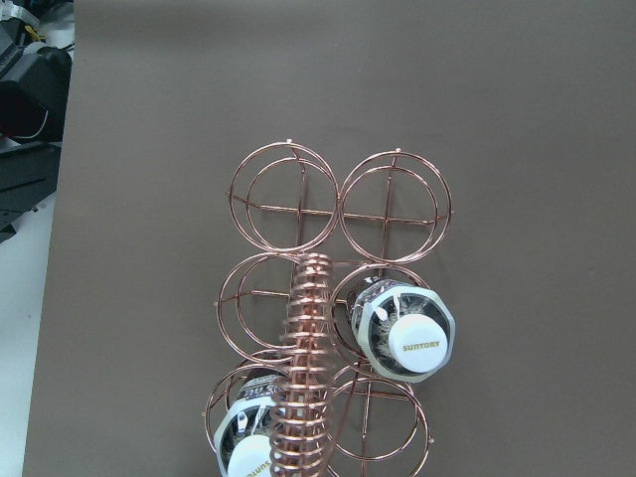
larger camera distance the point at (x=443, y=111) or the point at (x=2, y=212): the point at (x=2, y=212)
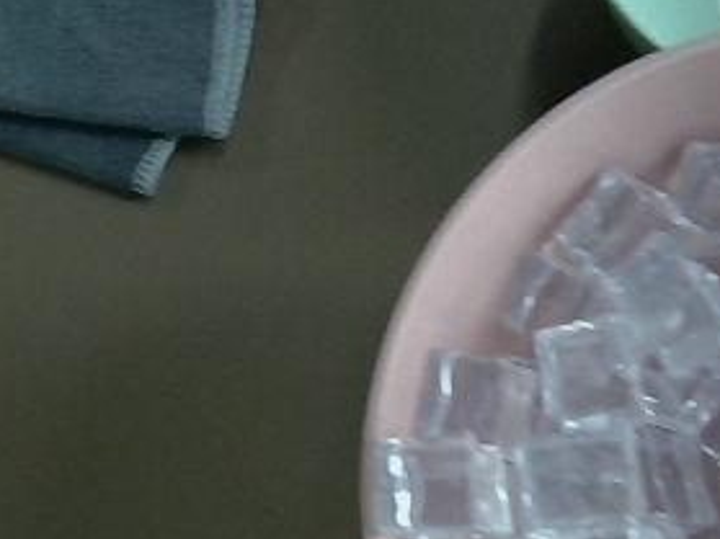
larger camera distance the point at (x=597, y=295) or the point at (x=321, y=19): the point at (x=321, y=19)
